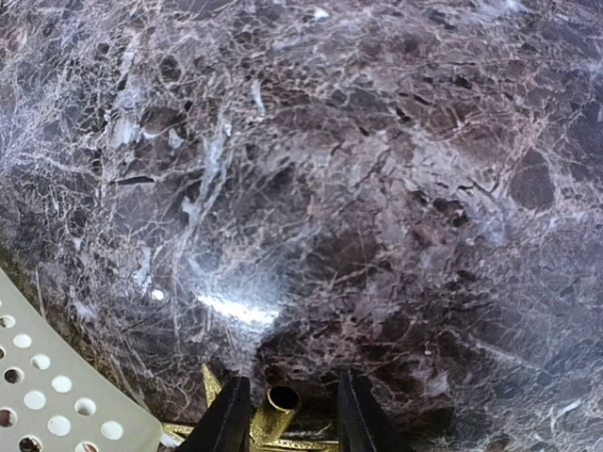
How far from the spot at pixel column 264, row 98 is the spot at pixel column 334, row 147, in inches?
1.0in
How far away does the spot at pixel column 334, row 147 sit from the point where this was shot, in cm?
8.6cm
